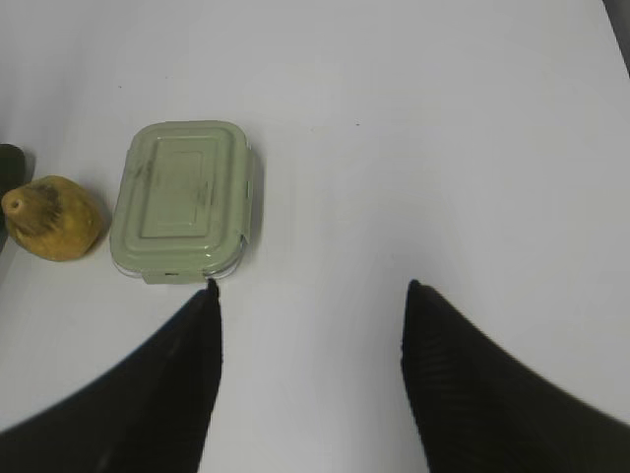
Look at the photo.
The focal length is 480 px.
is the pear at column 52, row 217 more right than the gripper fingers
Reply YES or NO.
NO.

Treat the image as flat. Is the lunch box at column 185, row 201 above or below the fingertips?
Above.

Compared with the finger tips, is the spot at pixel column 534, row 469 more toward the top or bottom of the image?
Bottom.

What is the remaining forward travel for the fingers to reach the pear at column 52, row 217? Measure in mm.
About 251 mm.

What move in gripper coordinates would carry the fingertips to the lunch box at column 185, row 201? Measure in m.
Left 0.096 m, down 0.073 m, forward 0.258 m.

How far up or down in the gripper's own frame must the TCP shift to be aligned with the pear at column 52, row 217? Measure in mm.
Down 82 mm.

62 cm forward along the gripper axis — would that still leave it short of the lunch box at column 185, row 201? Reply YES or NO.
NO.

